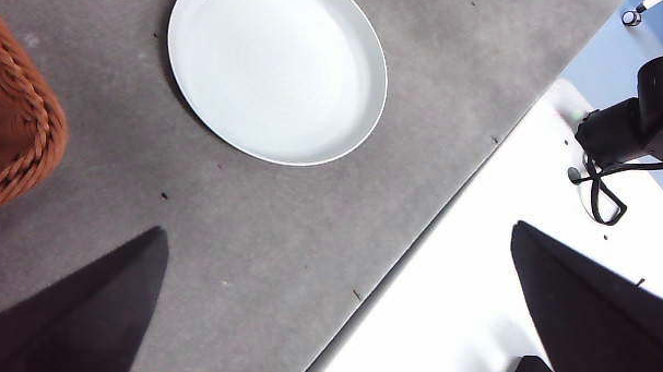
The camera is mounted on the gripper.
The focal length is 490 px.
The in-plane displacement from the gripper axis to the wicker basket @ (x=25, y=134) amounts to 17.0 centimeters to the left and 3.1 centimeters down.
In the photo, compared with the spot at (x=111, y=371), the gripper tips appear higher.
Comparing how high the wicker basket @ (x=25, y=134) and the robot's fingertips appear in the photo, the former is higher.
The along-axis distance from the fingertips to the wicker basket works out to 14.2 centimeters.
